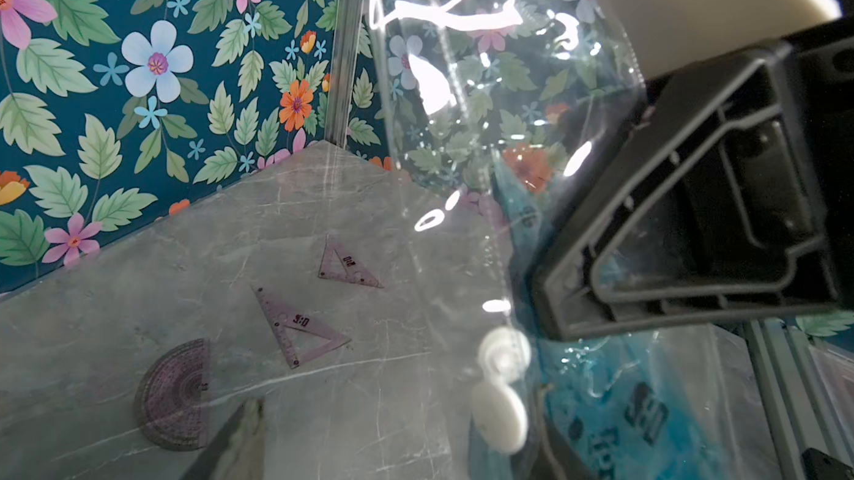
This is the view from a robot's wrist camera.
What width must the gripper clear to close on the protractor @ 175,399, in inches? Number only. 2.1
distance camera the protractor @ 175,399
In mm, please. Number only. 356
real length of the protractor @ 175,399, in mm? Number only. 86
